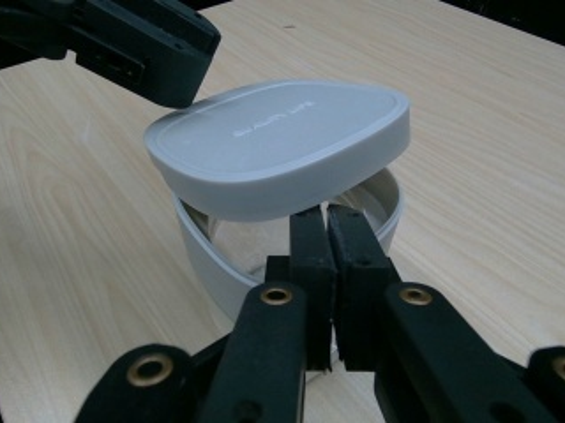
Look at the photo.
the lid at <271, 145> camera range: 100 mm
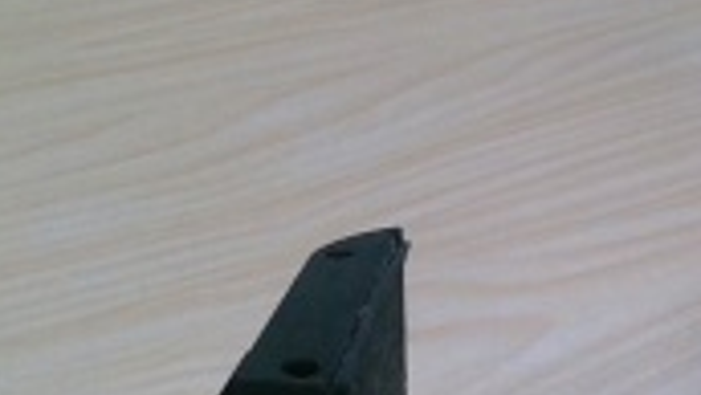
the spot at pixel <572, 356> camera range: 242 mm
